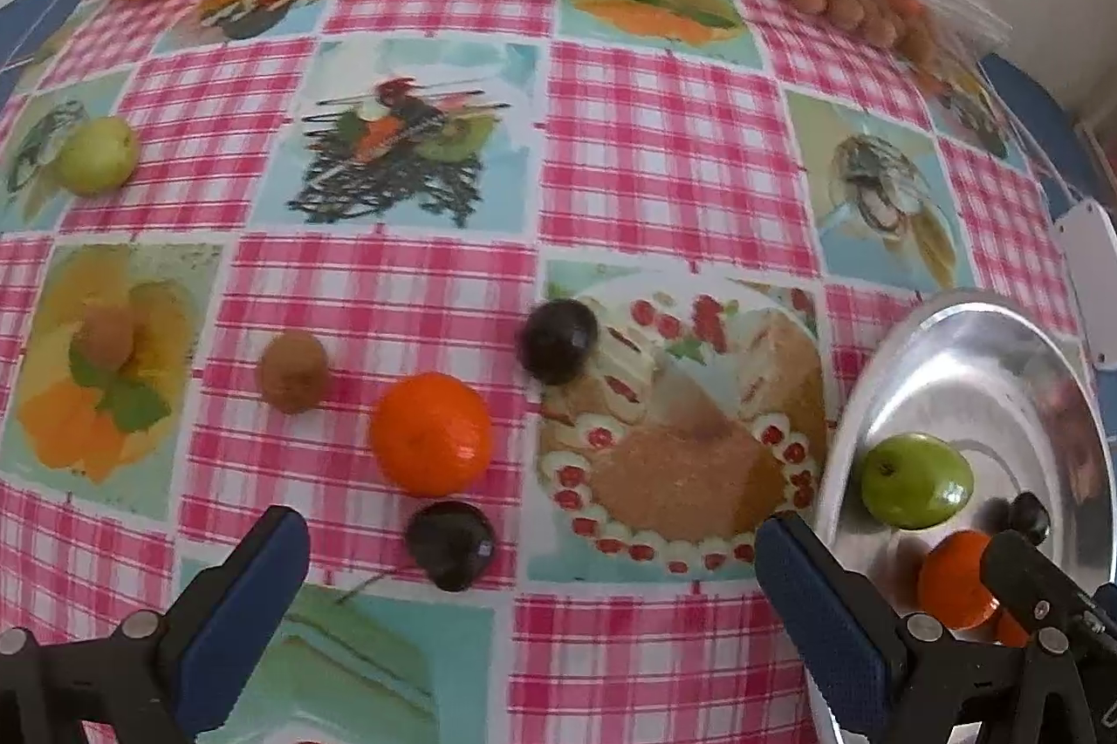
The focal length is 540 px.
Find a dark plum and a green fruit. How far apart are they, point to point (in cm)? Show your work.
Dark plum: at (447, 542), depth ≈ 14.6 cm
Green fruit: at (99, 154), depth ≈ 17.5 cm
Gap in the image plane ≈ 22.7 cm
Depth gap = 17.5 − 14.6 = 2.9 cm
Straight-line distance = √(gap in the image plane² + depth gap²) = √(22.7² + 2.9²) = 22.9 cm
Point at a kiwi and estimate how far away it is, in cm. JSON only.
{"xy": [292, 372], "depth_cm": 15.6}
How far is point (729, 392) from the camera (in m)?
0.186
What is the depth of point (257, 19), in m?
0.239
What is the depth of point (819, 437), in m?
0.182
